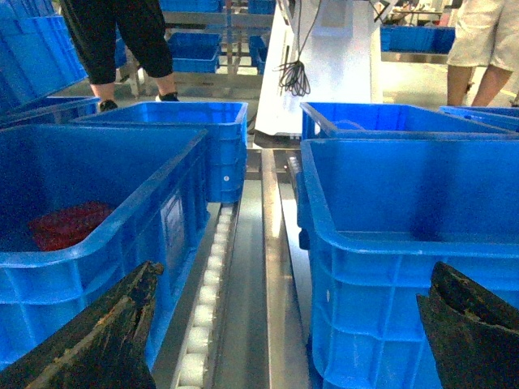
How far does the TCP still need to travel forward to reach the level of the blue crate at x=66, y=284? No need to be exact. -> Around 6 centimetres to go.
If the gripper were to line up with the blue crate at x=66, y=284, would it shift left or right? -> Left, that's it.
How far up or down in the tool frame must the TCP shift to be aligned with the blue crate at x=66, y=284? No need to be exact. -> You'd move 7 centimetres down.
